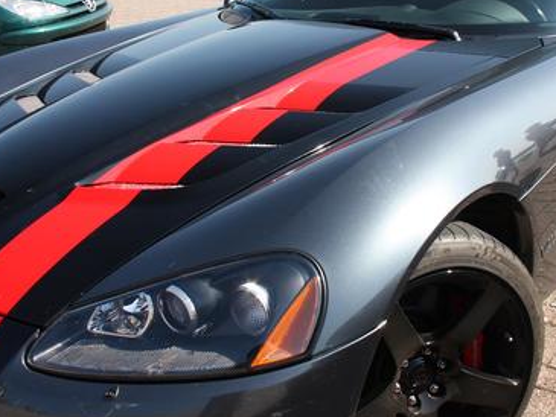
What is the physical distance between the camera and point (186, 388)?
5.08ft

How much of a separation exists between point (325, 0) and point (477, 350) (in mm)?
1579

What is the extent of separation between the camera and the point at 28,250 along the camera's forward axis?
1810 mm

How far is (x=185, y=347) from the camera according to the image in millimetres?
1583

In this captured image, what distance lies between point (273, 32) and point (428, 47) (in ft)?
1.86

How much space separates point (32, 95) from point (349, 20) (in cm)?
114

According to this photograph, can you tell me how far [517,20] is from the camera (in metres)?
2.81

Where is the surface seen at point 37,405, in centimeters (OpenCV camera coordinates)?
(-45, 37, 157)

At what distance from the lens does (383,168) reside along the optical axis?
1859 mm

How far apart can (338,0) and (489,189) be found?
137 cm

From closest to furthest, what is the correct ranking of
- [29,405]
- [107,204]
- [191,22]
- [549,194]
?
[29,405] → [107,204] → [549,194] → [191,22]

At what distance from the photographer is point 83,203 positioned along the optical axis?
6.34 ft

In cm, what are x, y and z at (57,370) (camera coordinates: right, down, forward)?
(-41, 30, 158)

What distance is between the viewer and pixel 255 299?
1615 mm

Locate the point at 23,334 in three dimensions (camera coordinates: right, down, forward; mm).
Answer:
(-495, 244, 1636)

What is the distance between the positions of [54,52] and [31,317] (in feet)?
6.25

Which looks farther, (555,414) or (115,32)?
(115,32)

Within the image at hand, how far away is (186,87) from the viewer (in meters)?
2.45

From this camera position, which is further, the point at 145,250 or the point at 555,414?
the point at 555,414

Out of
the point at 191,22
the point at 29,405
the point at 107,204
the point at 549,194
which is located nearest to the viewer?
the point at 29,405

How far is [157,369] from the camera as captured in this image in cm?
156

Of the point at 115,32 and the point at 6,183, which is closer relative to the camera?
the point at 6,183

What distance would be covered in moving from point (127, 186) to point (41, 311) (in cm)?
43
